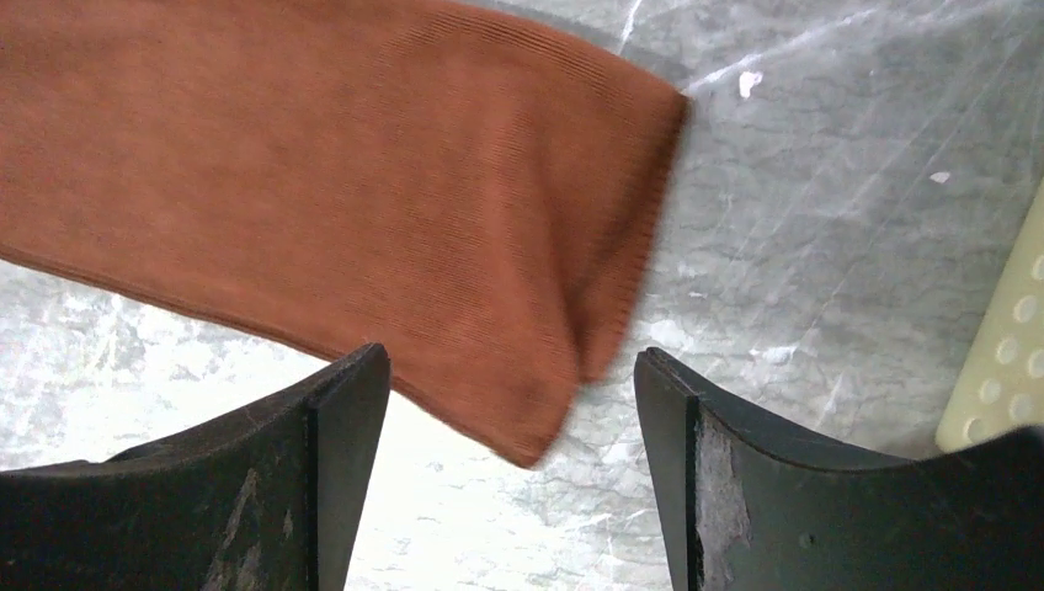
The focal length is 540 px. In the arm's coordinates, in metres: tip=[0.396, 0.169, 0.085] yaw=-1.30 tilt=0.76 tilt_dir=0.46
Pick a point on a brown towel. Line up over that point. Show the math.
Brown towel: pixel (342, 172)
Spot straight below the gripper: (549, 317)
Error right in the picture ≈ -0.087 m
Error up in the picture ≈ 0.060 m
Picture right, in the arm's axes = (cos(yaw), sin(yaw)) = (cos(-1.30), sin(-1.30)) = (0.267, -0.964)
Picture up, in the arm's axes = (-sin(yaw), cos(yaw)) = (0.964, 0.267)
Move = error right × picture right + error up × picture up = -0.087 × (0.267, -0.964) + 0.060 × (0.964, 0.267) = (0.035, 0.100) m
Goal = tip + move = (0.396, 0.169) + (0.035, 0.100) = (0.431, 0.269) m
Length of the move = √(0.035² + 0.100²) = 0.106 m
Lined up already (within 0.02 m)? 0.106 ≥ 0.02, so no
